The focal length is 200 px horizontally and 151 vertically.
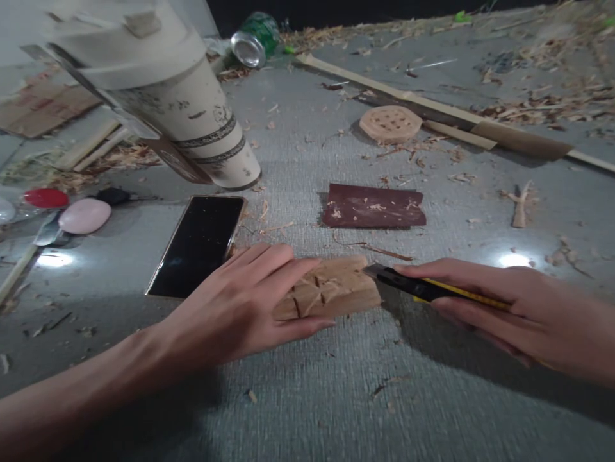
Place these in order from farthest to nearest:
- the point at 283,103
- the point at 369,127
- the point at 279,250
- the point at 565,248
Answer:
the point at 283,103 > the point at 369,127 > the point at 565,248 > the point at 279,250

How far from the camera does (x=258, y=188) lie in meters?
0.277

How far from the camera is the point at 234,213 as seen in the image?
0.251 meters

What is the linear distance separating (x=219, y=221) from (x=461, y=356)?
0.981ft

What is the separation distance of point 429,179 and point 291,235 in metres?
0.201

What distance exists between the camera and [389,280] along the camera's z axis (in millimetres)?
188

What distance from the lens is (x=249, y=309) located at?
146mm

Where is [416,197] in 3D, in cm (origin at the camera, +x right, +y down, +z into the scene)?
(13.1, -5.4, 23.8)

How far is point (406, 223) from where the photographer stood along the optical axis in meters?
0.218

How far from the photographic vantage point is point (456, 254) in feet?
0.690

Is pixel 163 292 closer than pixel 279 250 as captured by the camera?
No

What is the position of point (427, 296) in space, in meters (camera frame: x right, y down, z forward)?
(0.102, 0.074, 0.167)

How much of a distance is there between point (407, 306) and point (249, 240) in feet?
0.638

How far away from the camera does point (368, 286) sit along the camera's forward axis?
0.630 ft

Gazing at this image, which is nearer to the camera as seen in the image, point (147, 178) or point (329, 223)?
point (329, 223)

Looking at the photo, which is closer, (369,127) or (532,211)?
(532,211)

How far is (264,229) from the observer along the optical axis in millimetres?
250

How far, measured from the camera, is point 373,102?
0.320 m

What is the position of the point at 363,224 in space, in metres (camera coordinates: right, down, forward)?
(0.064, -0.010, 0.228)

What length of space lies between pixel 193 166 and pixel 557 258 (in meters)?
0.393

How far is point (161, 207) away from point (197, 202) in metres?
0.060

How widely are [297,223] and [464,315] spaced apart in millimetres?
191

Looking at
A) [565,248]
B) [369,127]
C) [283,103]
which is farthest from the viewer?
[283,103]
